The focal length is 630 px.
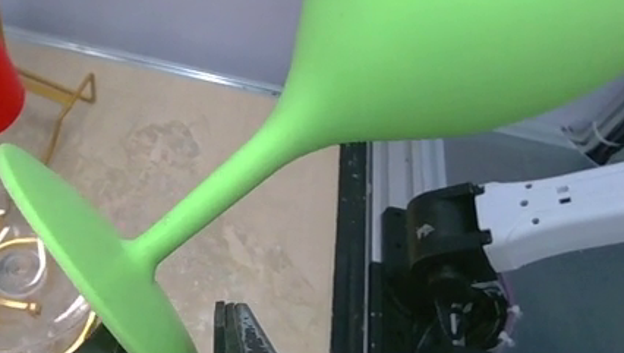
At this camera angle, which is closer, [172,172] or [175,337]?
[175,337]

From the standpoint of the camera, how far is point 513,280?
71.2 centimetres

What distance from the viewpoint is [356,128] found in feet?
0.381

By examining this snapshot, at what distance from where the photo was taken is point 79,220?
11.3 cm

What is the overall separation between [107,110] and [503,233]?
1.436 feet

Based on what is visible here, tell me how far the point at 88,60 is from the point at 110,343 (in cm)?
69.7

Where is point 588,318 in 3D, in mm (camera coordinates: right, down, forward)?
(289, 152, 712)

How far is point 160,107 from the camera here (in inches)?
28.42

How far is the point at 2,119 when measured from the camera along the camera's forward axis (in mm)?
422

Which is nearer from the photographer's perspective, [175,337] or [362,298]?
[175,337]

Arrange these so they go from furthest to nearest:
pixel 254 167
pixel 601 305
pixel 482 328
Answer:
pixel 601 305
pixel 482 328
pixel 254 167

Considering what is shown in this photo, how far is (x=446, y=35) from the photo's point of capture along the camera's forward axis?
0.100 m

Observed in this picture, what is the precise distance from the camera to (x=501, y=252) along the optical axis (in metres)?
0.531

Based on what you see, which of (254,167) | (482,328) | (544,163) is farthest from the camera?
(544,163)

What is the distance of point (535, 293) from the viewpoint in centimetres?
71.0

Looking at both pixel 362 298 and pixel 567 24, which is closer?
pixel 567 24

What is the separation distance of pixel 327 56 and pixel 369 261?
57.1 cm

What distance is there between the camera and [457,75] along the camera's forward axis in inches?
4.09

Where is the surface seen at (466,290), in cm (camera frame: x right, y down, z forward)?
(12.9, 9.8, 55.9)

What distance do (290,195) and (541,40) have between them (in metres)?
0.607

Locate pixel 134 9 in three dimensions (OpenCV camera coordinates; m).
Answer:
(-0.217, -0.203, 0.746)
